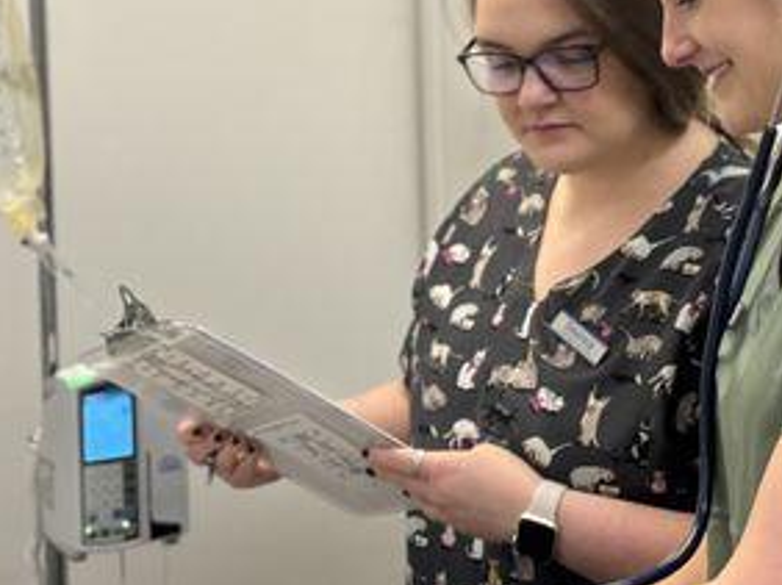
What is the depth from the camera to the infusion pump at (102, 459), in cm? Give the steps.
Edges: (111, 383), (111, 549)
Actual span parallel to the image plane ≈ 20.1 cm
Span in pixels = 549 - 383 = 166 px
Focal length ≈ 1800 px
Distance from the camera = focal length × actual span / span in pixels = 1800 × 20.1 / 166 = 218.0 cm
